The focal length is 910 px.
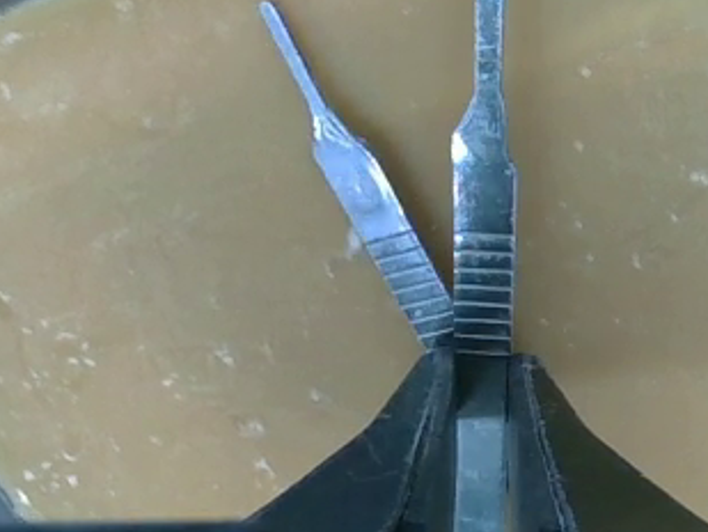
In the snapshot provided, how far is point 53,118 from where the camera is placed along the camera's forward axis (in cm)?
14.3

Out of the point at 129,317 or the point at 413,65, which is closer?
the point at 413,65

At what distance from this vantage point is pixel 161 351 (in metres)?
0.158

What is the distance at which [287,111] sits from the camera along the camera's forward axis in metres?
0.137

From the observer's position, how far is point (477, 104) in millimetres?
131

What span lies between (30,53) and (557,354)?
9.3 centimetres

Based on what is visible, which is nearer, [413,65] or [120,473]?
[413,65]

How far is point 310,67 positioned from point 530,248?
0.044 m

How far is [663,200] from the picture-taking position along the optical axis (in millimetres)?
135

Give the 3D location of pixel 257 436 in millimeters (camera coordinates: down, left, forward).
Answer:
(30, 16, 163)

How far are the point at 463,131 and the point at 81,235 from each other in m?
0.064

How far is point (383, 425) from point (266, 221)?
4.7cm

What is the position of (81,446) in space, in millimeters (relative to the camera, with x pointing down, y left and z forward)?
(32, 48, 168)

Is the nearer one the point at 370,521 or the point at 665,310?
the point at 370,521

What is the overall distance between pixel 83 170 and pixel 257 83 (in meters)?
0.031

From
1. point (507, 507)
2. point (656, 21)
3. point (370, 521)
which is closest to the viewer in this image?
point (370, 521)

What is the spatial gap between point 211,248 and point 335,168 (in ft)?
0.083

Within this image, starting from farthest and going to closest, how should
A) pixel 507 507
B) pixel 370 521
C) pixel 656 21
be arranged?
pixel 507 507 > pixel 656 21 > pixel 370 521

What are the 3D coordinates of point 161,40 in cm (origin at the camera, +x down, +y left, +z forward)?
(-3.3, 2.7, 13.6)

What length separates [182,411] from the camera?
0.533 ft

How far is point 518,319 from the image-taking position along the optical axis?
0.147 metres

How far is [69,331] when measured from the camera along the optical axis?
0.520 ft

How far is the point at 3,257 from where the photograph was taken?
0.154 metres
